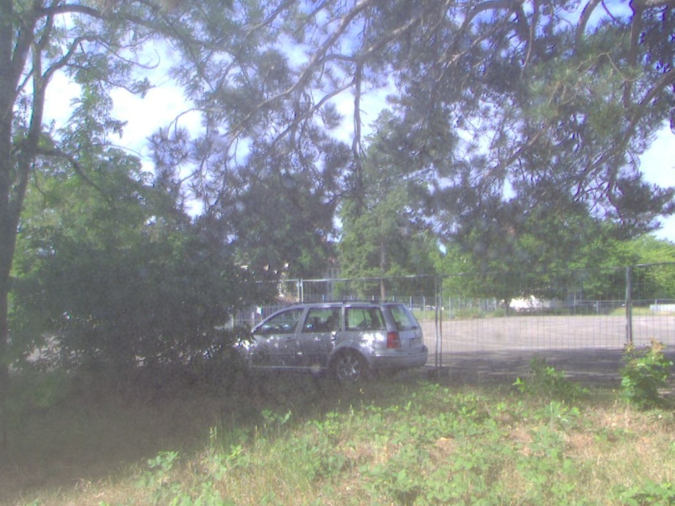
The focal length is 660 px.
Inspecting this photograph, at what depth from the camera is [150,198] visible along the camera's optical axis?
456 inches

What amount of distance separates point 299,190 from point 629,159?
6120 millimetres

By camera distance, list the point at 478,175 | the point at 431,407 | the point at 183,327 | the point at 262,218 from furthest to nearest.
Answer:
the point at 478,175 > the point at 183,327 > the point at 262,218 > the point at 431,407

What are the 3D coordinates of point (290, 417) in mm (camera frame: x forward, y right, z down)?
(7274, -531, 1779)

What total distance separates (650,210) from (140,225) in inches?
369

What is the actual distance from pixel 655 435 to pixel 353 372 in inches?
223

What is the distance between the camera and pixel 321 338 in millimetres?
11509

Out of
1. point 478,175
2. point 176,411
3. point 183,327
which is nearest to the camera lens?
point 176,411

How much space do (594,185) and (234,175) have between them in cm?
662

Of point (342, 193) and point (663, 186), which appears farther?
point (663, 186)

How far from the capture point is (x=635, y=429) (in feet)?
21.2

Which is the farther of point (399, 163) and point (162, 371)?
point (399, 163)

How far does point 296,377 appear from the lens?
419 inches

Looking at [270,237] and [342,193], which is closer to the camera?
[270,237]

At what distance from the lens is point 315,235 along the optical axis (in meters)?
10.4

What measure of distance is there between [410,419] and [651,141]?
225 inches

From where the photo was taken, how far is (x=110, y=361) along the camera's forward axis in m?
8.64

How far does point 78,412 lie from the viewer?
7924mm

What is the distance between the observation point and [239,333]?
10.6 m

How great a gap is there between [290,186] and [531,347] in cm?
1468

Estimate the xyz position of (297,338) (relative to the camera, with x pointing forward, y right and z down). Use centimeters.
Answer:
(1169, -72, 148)

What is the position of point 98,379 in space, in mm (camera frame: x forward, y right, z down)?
(8923, -3348, 1694)

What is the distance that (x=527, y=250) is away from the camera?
11991 millimetres
